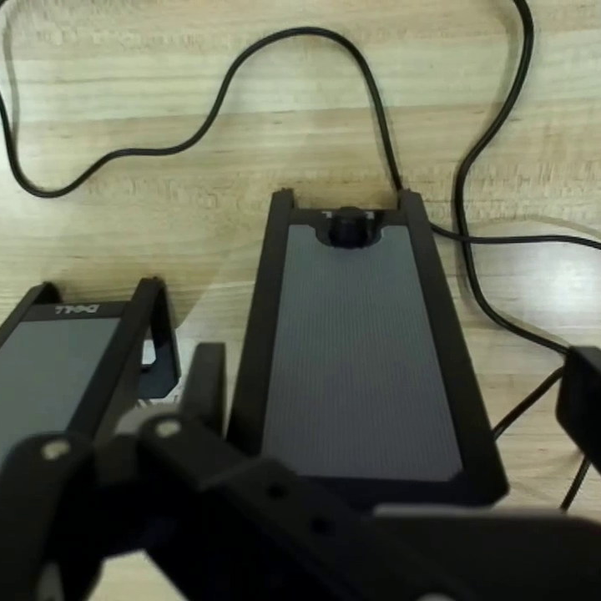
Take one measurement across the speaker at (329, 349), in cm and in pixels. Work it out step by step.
Physical size ≈ 6.3 cm
Edges: (243, 349), (467, 350)
Size in pixels = √((467 − 243)² + (350 − 349)²) = 224 px
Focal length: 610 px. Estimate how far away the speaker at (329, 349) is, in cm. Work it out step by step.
Depth = focal length × physical size / size in pixels = 610 × 6.3 / 224 = 17.2 cm
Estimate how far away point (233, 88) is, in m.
0.266
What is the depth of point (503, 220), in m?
0.281
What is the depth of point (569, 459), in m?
0.330
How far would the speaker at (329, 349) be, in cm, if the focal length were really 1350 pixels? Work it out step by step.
Depth = focal length × physical size / size in pixels = 1350 × 6.3 / 224 = 38.0 cm
